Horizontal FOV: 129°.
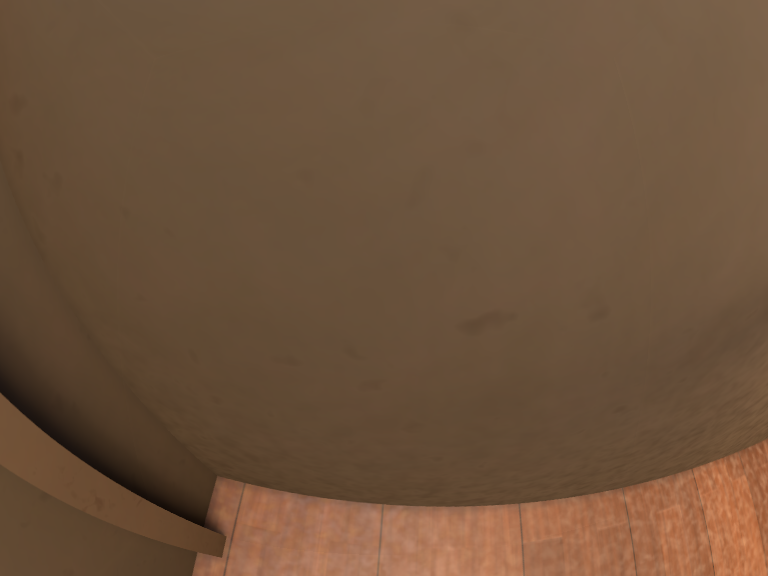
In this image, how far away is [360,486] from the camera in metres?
0.820

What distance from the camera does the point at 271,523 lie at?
88.2cm

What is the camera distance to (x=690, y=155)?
0.656 feet

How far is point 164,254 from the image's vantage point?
32.0cm

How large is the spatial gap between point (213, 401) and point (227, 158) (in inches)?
18.44

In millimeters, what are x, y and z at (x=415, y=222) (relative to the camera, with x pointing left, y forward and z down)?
(-26, 280, -55)

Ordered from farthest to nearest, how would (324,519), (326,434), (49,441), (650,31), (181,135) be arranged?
(324,519), (326,434), (49,441), (181,135), (650,31)

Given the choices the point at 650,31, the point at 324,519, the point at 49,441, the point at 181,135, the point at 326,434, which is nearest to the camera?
the point at 650,31

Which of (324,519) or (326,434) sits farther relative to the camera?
(324,519)

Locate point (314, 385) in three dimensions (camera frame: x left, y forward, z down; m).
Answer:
(0.099, 0.463, 0.139)

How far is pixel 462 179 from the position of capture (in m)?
0.250

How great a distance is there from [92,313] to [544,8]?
0.677 meters

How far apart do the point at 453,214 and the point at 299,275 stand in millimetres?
159

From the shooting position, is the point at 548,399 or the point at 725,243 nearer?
the point at 725,243

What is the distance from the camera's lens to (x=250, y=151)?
0.797 feet

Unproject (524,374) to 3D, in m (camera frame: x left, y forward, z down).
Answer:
(-0.187, 0.417, 0.115)

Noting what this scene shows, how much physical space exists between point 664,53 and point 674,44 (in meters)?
0.015

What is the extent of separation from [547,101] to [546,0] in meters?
0.076

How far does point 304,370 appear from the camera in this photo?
43.9cm

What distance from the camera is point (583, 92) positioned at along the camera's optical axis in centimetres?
19.0

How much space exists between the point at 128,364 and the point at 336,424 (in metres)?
0.411

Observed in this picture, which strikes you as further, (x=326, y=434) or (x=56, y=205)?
(x=326, y=434)

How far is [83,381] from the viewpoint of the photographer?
0.436 m
